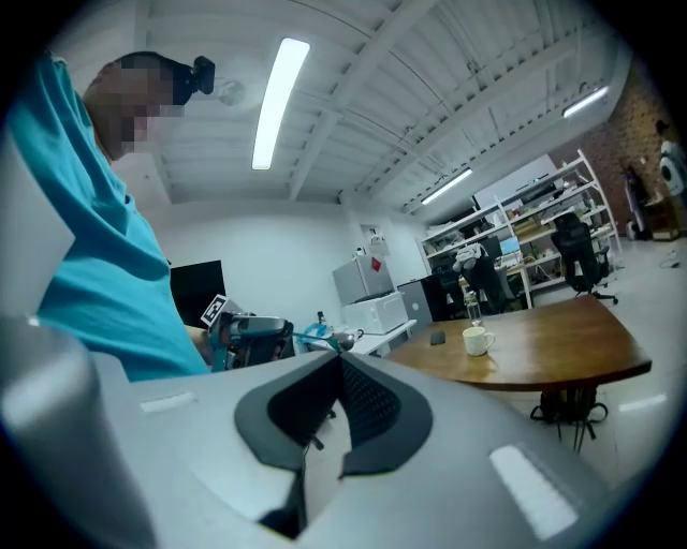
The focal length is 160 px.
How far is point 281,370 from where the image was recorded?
0.077m

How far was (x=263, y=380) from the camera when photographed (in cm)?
6.5

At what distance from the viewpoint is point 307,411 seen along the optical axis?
0.241 ft

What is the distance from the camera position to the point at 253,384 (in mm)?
60

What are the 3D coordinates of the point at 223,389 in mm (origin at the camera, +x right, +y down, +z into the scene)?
(-52, 53, 51)

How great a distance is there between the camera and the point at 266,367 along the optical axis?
78mm

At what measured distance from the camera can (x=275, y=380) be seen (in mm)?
67

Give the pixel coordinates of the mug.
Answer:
(477, 339)

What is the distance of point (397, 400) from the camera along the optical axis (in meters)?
0.055

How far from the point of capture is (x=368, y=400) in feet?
0.245
